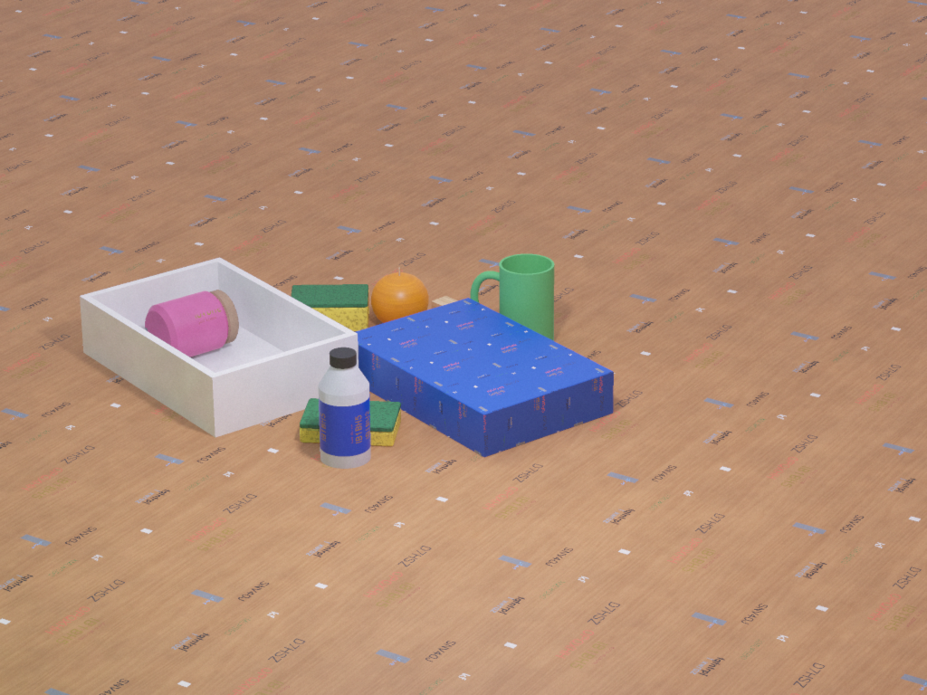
Comparing how far the sponge near (337, 302) and pixel (457, 133) are from the camera, the farther is pixel (457, 133).
The distance separating the box near (482, 376) and pixel (331, 351) is roughly 0.2 m.
The jar near (195, 322) and the bottle near (344, 412) sit about 0.3 m from each other.
